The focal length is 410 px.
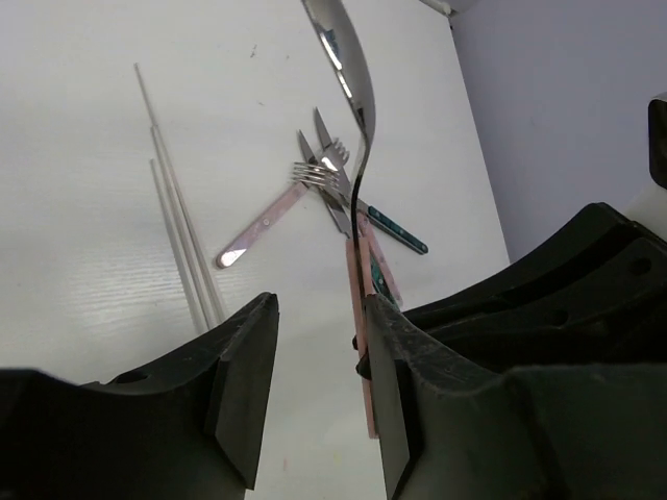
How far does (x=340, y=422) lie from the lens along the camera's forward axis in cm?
37.1

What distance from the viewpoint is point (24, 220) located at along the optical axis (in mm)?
237

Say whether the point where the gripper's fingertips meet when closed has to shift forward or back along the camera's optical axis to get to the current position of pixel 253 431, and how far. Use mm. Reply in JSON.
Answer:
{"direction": "back", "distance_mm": 40}

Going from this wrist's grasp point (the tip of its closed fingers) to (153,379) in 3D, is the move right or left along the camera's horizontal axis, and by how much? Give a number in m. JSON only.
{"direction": "left", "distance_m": 0.026}

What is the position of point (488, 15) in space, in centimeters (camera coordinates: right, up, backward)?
(27.6, 43.8, -73.4)

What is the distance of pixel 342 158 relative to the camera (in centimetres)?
42.3

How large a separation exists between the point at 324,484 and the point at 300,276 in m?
0.180

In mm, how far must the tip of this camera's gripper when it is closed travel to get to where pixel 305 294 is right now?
224

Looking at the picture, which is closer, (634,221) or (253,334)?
(253,334)

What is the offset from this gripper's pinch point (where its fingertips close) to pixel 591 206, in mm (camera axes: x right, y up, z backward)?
(116, 37, -25)

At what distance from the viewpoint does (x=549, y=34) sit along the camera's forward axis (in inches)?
26.32

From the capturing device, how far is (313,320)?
0.372 meters

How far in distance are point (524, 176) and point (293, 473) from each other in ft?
2.038

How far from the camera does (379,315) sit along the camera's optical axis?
4.59 inches

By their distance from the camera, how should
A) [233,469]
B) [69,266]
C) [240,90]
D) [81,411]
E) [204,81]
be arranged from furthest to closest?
1. [240,90]
2. [204,81]
3. [69,266]
4. [233,469]
5. [81,411]

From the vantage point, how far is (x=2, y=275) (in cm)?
22.5

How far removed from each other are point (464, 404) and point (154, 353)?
0.270 meters

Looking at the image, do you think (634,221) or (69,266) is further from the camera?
(69,266)

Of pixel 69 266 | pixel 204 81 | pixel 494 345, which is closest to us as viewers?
pixel 494 345

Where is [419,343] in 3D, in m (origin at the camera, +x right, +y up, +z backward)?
(0.019, -0.020, -0.095)

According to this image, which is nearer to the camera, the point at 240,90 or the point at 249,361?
the point at 249,361

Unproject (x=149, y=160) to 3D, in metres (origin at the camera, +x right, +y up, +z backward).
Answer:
(-0.136, 0.069, -0.296)

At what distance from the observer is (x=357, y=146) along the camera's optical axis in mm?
465

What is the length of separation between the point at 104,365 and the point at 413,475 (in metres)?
0.240

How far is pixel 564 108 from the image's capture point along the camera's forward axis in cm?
66.4

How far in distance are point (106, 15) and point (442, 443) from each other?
1.192ft

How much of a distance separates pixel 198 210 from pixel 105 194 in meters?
0.065
